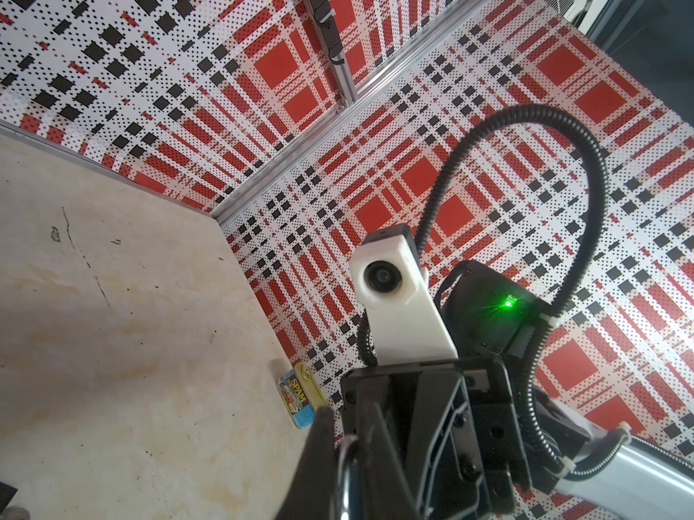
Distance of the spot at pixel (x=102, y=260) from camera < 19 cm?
no

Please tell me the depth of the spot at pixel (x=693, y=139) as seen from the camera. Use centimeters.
roughly 57.0 cm

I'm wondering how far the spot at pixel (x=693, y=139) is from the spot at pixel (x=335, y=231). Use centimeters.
roughly 74.0 cm

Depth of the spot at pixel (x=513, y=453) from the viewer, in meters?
roughly 0.152 m

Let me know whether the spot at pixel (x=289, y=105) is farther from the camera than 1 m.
no

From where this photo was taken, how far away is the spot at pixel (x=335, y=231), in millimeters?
roughly 733 mm

